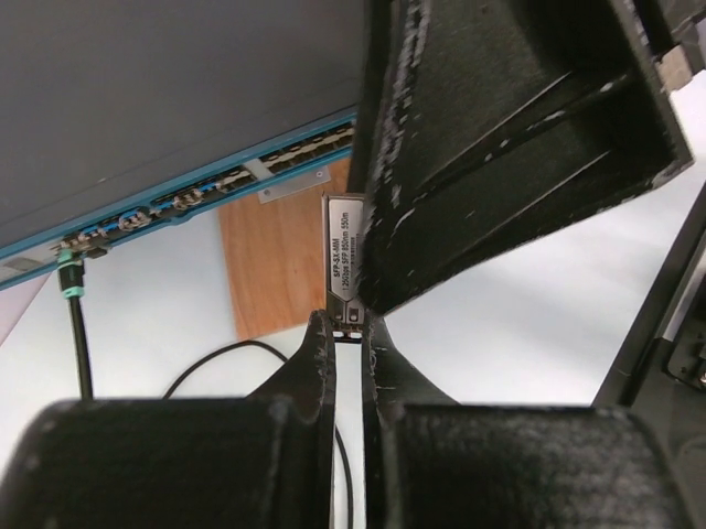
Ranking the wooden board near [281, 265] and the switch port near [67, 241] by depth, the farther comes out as the wooden board.
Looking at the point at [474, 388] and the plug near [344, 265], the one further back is the point at [474, 388].
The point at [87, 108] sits 27.5 cm from the camera.
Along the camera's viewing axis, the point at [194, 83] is 25.9 cm out.
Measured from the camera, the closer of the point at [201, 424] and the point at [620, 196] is the point at [201, 424].
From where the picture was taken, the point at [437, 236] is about 11.1 cm away.
